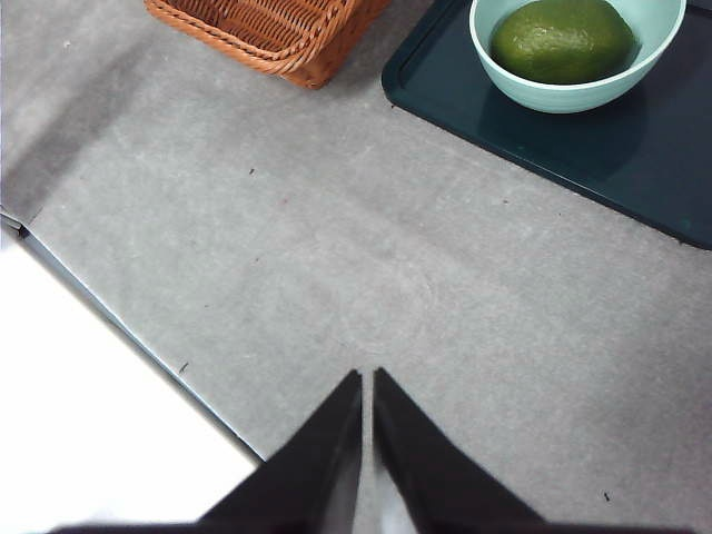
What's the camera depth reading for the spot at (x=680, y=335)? About 27.8 cm
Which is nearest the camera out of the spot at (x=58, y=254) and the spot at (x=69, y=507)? The spot at (x=69, y=507)
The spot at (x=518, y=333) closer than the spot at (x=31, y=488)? Yes
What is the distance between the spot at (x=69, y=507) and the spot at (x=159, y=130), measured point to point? About 30.2 cm
